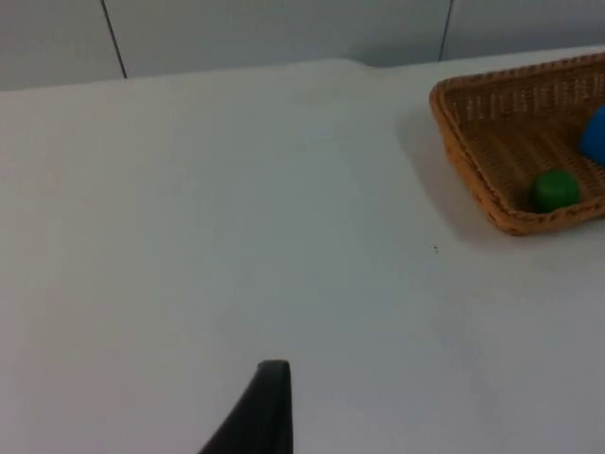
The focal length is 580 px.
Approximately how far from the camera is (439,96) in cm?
58.2

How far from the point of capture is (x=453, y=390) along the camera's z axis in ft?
1.533

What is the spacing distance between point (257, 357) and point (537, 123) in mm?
399

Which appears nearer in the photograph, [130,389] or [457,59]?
[130,389]

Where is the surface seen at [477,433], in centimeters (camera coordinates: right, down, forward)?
(13.1, 15.0, 44.6)

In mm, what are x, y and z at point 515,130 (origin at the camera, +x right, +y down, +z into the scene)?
(226, -116, 630)

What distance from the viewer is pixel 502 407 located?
459mm

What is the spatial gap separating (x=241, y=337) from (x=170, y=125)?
0.935 ft

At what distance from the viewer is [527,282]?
531 millimetres

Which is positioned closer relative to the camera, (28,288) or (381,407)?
(381,407)

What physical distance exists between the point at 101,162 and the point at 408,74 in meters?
0.377

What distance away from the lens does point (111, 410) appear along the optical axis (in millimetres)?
453

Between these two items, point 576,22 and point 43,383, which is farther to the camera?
point 576,22

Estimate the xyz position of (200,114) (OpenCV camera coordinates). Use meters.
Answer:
(-0.121, -0.141, 0.669)

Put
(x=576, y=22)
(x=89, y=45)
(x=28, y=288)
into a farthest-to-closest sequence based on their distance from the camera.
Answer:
(x=576, y=22), (x=89, y=45), (x=28, y=288)

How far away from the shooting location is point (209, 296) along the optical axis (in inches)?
20.39

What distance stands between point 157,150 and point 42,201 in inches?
4.99

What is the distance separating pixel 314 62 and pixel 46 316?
43.4cm

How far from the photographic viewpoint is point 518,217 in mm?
500

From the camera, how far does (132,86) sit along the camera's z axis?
69.9cm

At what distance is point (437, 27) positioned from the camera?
727mm

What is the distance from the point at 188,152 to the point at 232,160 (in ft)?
0.161

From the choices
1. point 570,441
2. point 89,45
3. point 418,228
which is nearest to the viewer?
point 570,441
